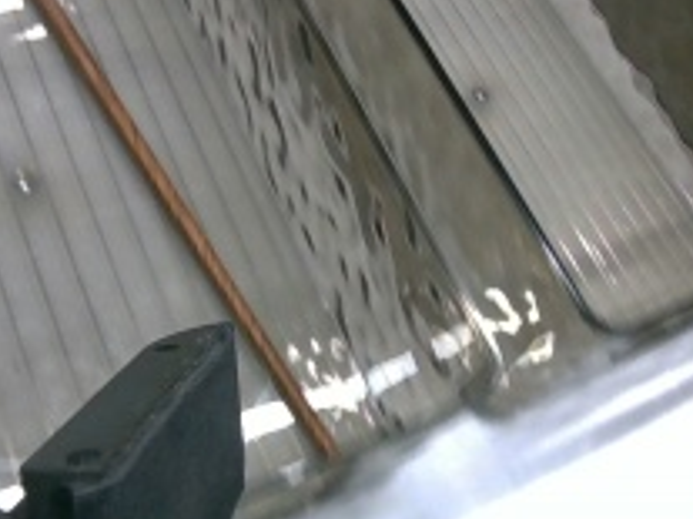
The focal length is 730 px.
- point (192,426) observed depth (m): 0.08
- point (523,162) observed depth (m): 0.30
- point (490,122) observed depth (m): 0.31
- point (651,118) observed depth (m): 0.33
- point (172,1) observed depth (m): 0.30
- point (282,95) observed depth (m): 0.24
